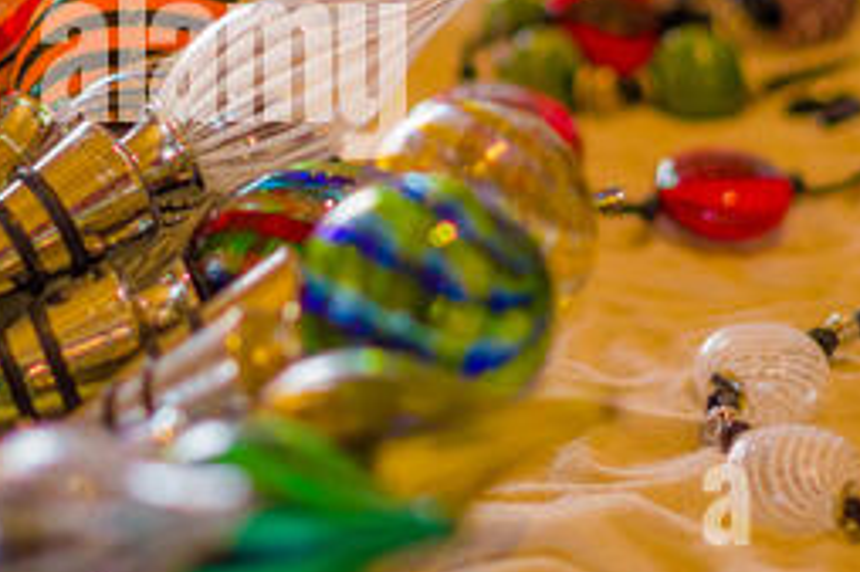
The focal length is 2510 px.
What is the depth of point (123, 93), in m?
0.41
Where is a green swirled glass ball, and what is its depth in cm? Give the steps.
Location: (431, 279)
Opposite edges: (309, 238), (550, 323)
Apparent size = √((550 − 309)² + (323 − 238)²) = 256 px
Physical size ≈ 3.5 cm
Distance = focal length × physical size / apparent size = 2510 × 3.5 / 256 = 34.3 cm
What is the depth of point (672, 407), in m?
0.46
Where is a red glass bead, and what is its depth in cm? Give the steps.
Location: (722, 194)
Opposite edges: (658, 184), (790, 201)
Apparent size = √((790 − 658)² + (201 − 184)²) = 133 px
Physical size ≈ 2.7 cm
Distance = focal length × physical size / apparent size = 2510 × 2.7 / 133 = 51.0 cm
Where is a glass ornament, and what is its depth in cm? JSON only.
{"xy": [191, 140], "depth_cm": 39.2}
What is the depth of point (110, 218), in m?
0.38
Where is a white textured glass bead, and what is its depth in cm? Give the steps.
Location: (766, 370)
Opposite edges: (702, 350), (824, 390)
Apparent size = √((824 − 702)² + (390 − 350)²) = 128 px
Physical size ≈ 2.3 cm
Distance = focal length × physical size / apparent size = 2510 × 2.3 / 128 = 45.1 cm
